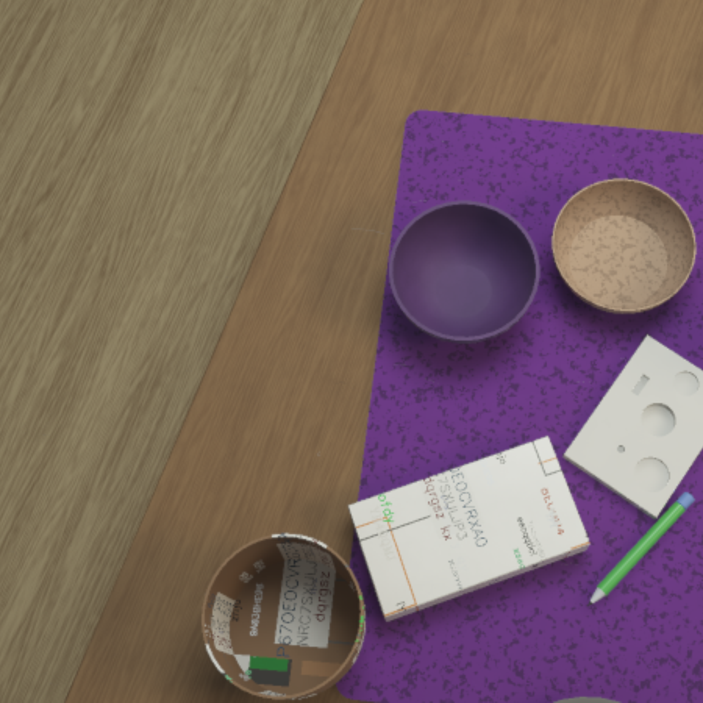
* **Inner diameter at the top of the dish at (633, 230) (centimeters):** 11.6
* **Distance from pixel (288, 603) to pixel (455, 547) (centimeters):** 13.9
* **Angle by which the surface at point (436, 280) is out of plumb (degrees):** 83
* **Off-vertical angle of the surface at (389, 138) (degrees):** 90
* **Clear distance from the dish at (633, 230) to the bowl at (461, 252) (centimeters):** 1.7
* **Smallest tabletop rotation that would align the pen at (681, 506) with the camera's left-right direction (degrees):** 44
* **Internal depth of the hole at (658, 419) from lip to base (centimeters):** 0.8
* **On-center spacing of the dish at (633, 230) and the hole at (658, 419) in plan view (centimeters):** 14.5
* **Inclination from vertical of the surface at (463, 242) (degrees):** 44
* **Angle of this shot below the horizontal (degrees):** 71
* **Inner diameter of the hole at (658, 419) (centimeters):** 2.8
